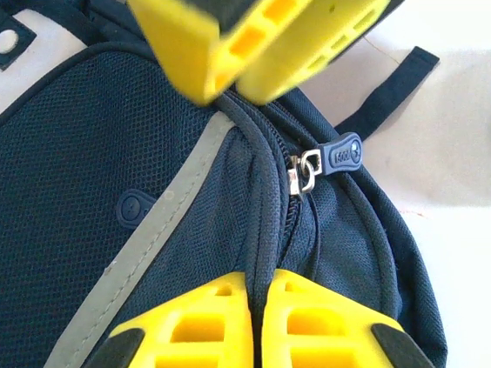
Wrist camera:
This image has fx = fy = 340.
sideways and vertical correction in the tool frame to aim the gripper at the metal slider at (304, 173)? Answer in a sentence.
To center the metal slider at (304, 173) on the tool axis, the gripper moves 1.5 centimeters to the right and 2.1 centimeters up.
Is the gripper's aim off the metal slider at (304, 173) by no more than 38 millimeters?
yes
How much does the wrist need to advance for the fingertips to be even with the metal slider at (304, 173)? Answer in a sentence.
To be level with the metal slider at (304, 173), the gripper must still advance 2.9 centimeters.
